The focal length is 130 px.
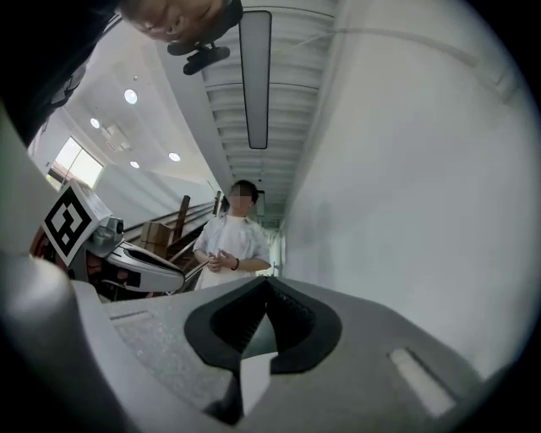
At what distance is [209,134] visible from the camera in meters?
1.25

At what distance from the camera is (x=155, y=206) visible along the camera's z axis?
2.27m

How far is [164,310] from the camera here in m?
0.04

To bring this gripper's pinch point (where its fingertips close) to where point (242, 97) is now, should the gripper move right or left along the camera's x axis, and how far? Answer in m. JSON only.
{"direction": "left", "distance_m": 0.251}

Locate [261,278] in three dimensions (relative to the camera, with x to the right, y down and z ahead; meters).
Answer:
(-0.005, 0.053, 0.096)

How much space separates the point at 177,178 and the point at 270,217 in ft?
9.04

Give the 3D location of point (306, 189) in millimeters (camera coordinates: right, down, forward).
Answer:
(454, -283, 1435)

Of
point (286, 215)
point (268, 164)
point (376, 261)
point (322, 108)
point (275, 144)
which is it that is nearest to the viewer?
point (376, 261)

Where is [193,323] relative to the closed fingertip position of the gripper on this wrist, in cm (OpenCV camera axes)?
(-2.4, -0.7, -6.7)

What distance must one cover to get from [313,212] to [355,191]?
64.0 centimetres

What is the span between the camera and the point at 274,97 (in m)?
1.01

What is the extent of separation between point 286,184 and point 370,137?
6.798 ft

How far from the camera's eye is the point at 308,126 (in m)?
1.29

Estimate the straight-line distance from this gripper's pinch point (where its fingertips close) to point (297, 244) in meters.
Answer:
1.74

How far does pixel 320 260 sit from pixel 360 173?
2.351 ft

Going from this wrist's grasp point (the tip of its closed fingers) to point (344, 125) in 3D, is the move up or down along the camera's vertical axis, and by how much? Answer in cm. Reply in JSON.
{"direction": "up", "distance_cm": 58.0}

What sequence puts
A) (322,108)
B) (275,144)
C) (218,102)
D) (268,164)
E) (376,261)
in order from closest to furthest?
(376,261), (322,108), (218,102), (275,144), (268,164)

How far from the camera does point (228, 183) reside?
2188 mm

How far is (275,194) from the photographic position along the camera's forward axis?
9.423ft

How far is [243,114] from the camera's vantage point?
1.20 m

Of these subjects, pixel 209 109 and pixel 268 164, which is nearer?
pixel 209 109

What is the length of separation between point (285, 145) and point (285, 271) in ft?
7.96

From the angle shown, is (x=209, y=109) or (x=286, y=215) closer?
(x=209, y=109)

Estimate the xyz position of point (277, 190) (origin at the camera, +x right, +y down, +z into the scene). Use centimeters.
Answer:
(21.6, -50.3, 270.0)

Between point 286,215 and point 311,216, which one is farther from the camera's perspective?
point 286,215

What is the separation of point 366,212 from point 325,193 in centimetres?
48.3

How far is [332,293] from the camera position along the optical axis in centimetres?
6.5
